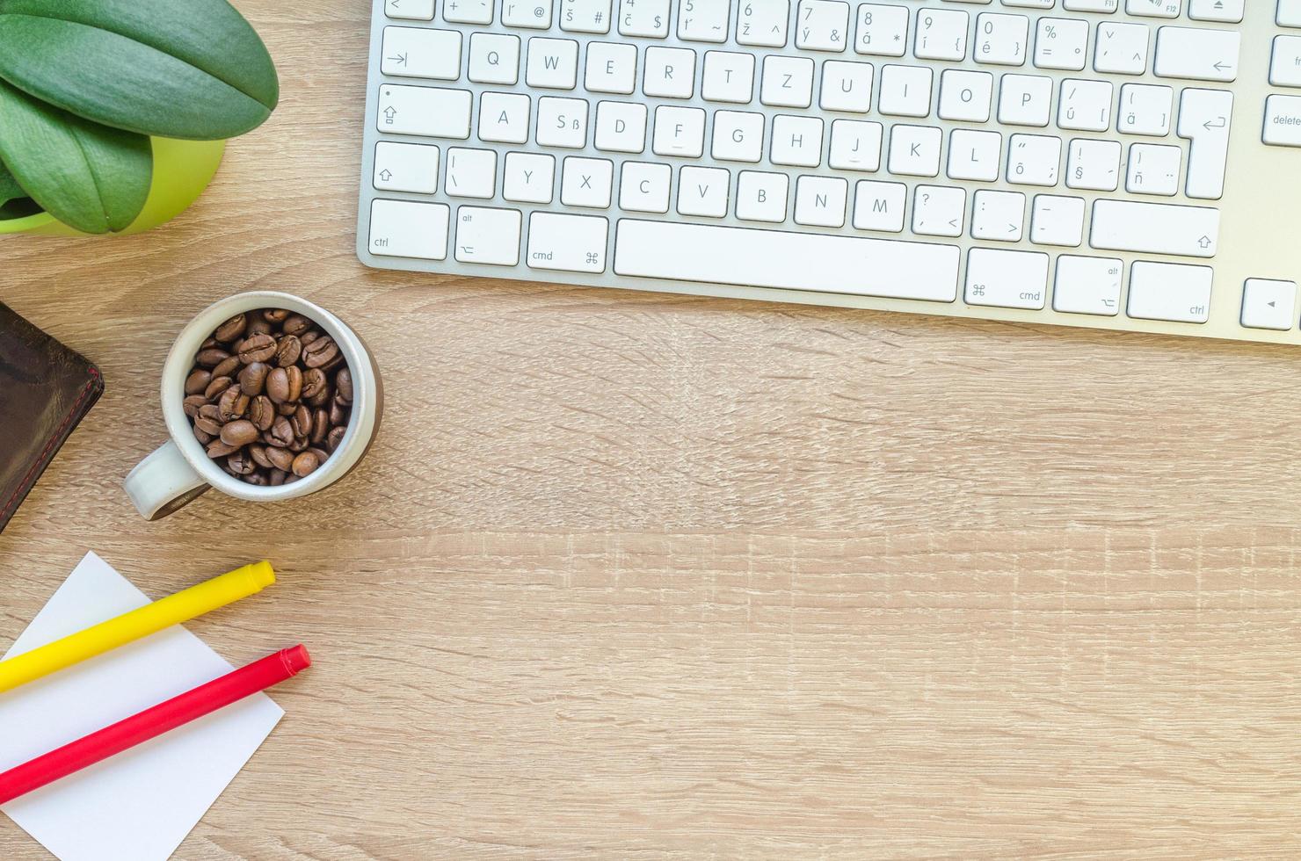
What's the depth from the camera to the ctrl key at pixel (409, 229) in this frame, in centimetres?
42.0 centimetres
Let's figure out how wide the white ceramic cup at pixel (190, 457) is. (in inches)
2.5 inches
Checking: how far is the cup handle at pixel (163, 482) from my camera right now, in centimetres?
39.2 centimetres
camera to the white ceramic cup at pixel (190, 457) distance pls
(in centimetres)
39.0 centimetres
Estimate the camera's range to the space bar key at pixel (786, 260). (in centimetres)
41.9 centimetres
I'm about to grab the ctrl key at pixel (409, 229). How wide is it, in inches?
1.0 inches
